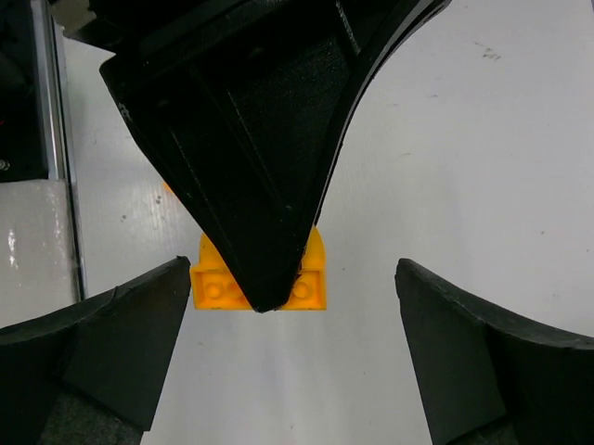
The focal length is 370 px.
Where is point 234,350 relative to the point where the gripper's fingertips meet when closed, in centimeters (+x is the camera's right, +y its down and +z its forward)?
(-7.2, 12.5, 25.2)

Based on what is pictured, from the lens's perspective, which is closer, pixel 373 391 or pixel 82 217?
pixel 82 217

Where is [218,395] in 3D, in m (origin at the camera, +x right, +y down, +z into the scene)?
(-0.093, 0.190, 0.395)

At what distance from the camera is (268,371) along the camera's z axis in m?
0.40

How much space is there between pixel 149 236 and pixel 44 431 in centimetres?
35.0

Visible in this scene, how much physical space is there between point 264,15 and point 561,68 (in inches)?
22.49

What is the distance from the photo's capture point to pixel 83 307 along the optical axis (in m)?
0.09

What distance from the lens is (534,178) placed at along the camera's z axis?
0.47m

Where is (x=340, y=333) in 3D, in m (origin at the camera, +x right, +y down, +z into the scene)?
(0.041, 0.130, 0.419)

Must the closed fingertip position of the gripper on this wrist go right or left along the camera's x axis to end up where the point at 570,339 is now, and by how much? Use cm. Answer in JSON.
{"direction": "right", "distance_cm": 5.7}

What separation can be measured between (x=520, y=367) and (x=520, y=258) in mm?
465

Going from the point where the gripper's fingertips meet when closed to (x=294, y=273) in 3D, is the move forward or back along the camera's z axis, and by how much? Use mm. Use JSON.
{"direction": "back", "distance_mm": 28}

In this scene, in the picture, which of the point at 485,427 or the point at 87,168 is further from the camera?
the point at 87,168

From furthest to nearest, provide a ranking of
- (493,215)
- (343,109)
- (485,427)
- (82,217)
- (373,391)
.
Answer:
(493,215) → (373,391) → (82,217) → (343,109) → (485,427)

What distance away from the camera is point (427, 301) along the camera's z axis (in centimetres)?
10.9

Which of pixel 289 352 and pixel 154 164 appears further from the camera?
pixel 289 352

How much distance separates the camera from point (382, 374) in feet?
1.38

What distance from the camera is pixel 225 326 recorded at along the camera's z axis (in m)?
0.40

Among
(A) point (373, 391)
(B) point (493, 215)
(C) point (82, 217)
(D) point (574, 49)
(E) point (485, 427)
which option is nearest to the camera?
(E) point (485, 427)

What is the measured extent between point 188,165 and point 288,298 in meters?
0.06

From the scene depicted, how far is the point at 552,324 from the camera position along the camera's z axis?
0.46m

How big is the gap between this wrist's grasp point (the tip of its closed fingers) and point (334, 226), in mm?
284

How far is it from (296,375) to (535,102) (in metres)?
0.47

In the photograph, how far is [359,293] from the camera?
427 millimetres

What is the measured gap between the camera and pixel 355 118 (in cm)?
44.6

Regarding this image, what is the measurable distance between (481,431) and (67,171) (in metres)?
0.45

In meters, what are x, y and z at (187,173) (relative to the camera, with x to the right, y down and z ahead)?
(-0.035, -0.014, 0.109)
